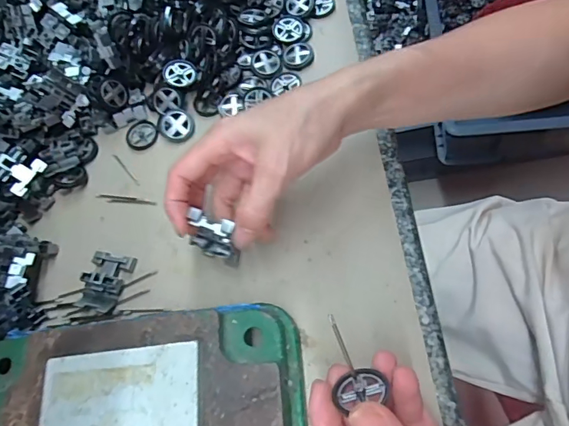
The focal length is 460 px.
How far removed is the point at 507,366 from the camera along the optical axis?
0.45 metres

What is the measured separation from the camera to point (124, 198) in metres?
0.38

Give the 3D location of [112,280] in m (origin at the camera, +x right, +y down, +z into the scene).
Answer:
(-0.125, 0.049, 0.335)

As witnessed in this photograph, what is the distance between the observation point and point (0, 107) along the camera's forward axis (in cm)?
38.4

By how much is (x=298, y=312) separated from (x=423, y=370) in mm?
86

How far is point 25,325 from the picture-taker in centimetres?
33.3

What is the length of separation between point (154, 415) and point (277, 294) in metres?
0.11

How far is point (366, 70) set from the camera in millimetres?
286

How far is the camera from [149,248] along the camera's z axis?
35.4 centimetres

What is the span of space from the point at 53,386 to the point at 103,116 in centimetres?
23.3

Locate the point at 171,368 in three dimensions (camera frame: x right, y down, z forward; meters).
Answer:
(-0.064, 0.088, 0.261)

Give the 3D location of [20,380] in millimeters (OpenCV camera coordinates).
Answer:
(-164, 104, 287)

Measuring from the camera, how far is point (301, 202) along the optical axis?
1.131ft

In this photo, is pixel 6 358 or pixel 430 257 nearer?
pixel 6 358

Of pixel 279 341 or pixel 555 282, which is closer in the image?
pixel 279 341

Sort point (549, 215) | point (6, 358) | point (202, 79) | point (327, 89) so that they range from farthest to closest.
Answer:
point (549, 215) → point (202, 79) → point (6, 358) → point (327, 89)

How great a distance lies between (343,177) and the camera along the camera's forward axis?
1.143 feet

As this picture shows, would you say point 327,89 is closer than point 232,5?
Yes

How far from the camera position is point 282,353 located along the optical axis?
0.28 meters

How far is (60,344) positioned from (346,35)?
1.081 ft

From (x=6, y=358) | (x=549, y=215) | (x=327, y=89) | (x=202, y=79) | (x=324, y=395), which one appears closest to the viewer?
(x=324, y=395)

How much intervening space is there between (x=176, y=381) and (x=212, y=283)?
0.09 m

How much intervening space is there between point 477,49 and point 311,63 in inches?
5.44
